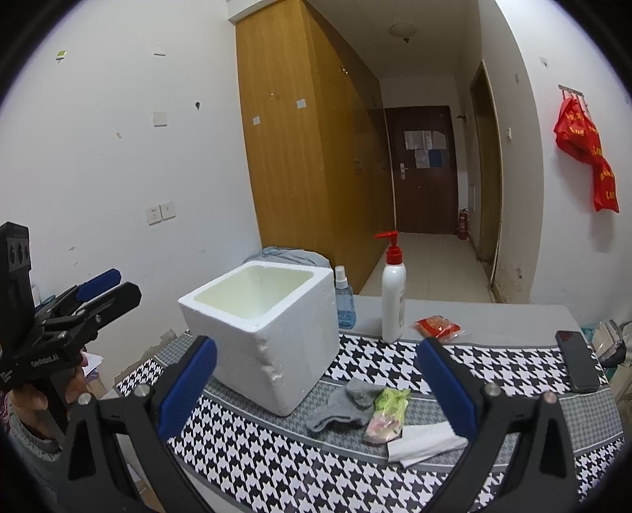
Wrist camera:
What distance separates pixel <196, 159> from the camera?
approximately 119.0 cm
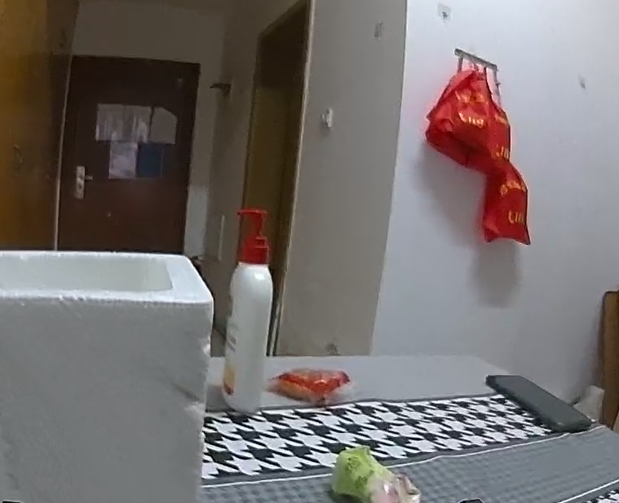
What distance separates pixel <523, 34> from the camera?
approximately 171.3 cm
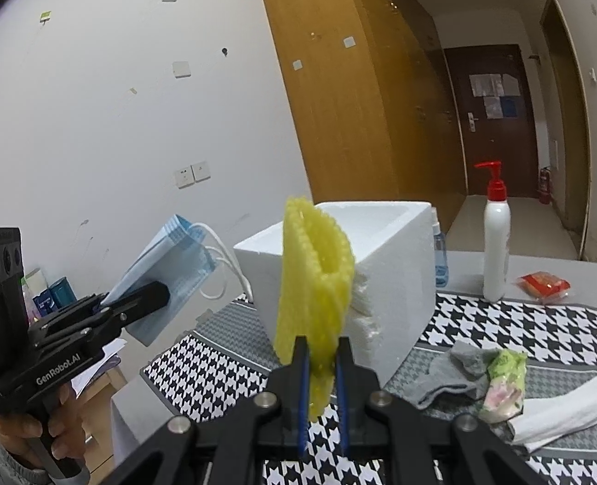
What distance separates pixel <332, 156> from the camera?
approximately 158.4 cm
